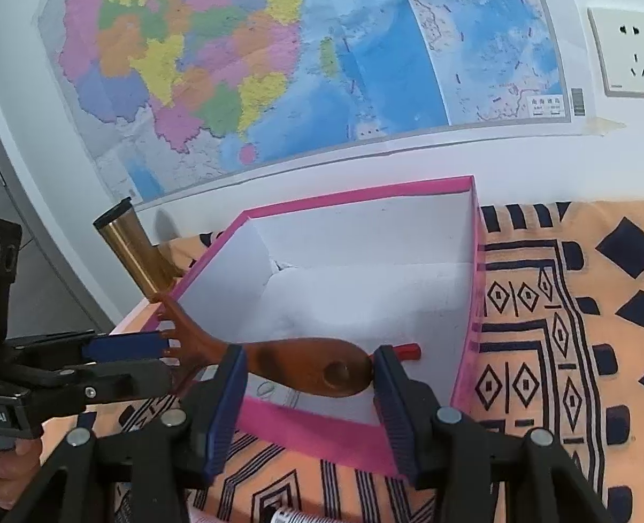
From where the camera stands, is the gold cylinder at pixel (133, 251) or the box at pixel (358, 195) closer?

The box

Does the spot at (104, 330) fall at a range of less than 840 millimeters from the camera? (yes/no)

No

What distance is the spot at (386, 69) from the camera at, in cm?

29.2 centimeters

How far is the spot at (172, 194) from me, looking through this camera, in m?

0.586 meters

